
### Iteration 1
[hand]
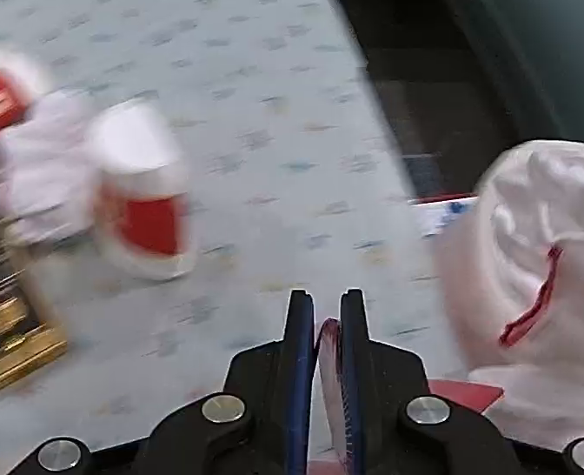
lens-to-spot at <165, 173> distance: 25.4 cm

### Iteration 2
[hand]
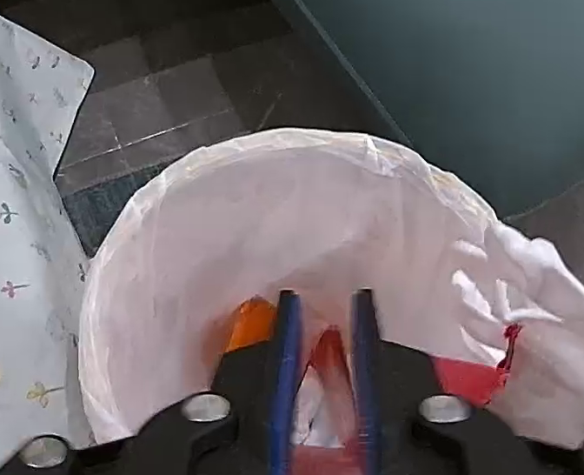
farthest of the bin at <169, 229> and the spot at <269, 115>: the spot at <269, 115>
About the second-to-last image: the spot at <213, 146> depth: 36.7 cm
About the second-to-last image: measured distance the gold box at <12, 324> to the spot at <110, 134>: 12.1 cm
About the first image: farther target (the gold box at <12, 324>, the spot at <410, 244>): the spot at <410, 244>
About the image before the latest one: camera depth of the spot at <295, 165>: 37.2 cm
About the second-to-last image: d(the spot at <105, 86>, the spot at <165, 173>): 16.7 cm
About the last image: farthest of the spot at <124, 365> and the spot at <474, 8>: the spot at <474, 8>
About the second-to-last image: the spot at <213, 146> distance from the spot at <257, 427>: 30.3 cm
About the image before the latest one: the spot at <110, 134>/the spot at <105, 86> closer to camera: the spot at <110, 134>
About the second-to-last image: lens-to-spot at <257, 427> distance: 8.3 cm
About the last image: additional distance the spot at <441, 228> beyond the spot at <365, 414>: 24.8 cm
